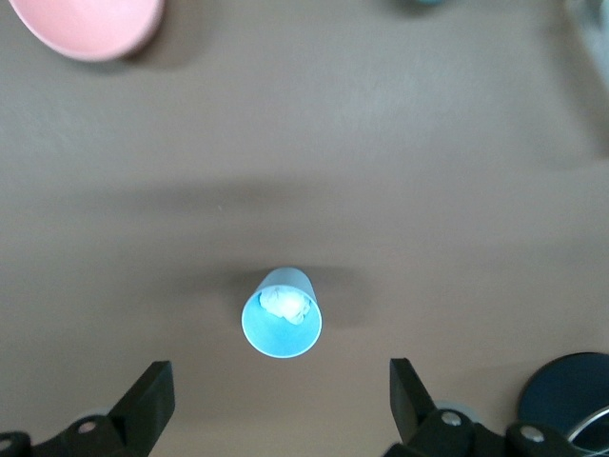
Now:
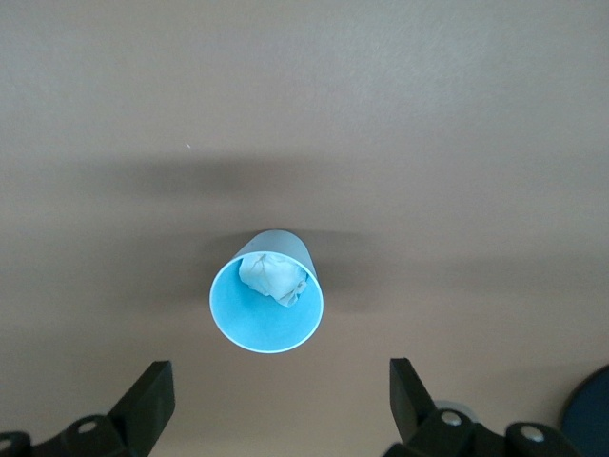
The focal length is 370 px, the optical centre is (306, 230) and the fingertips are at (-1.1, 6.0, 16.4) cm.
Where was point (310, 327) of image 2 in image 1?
[312, 339]
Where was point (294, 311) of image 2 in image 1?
[301, 328]
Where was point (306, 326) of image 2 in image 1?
[309, 338]
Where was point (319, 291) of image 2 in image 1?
[319, 313]
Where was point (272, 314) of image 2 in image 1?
[284, 330]
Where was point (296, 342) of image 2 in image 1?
[302, 350]
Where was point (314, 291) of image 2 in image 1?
[315, 313]
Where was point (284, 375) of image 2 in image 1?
[292, 376]
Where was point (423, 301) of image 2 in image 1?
[403, 315]
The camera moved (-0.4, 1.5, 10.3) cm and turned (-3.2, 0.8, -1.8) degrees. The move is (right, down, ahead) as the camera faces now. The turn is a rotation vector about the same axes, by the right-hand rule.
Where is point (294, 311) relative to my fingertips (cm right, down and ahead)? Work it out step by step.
Match in image 1: (301, 328)
Lens distortion: small
Corrected for the turn = (301, 328) rotated by (3.2, -0.8, 1.8) degrees = (293, 306)
Parallax in y = 306 - 311 = -5 px, too small to triangulate
Depth by eye ≈ 29.0 cm
Right of the camera = (x - centre x) · depth / focal length = (294 - 306) · 29.0 / 370 = -0.9 cm
Down from the camera = (y - centre y) · depth / focal length = (311 - 230) · 29.0 / 370 = 6.3 cm
From the fingertips = (right, down, depth) - fingertips = (-0.9, 6.3, 29.0) - (-1.1, 6.0, 16.4) = (0.2, 0.3, 12.6) cm
Between the fingers? no
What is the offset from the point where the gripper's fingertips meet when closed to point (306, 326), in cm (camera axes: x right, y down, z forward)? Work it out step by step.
Match in image 1: (309, 338)
Lens distortion: small, but there's too little parallax to triangulate reliably
Depth by eye ≈ 25.3 cm
Right of the camera = (x - centre x) · depth / focal length = (306 - 306) · 25.3 / 370 = 0.0 cm
Down from the camera = (y - centre y) · depth / focal length = (326 - 230) · 25.3 / 370 = 6.6 cm
From the fingertips = (right, down, depth) - fingertips = (0.0, 6.6, 25.3) - (-1.1, 6.0, 16.4) = (1.1, 0.6, 8.9) cm
Between the fingers? no
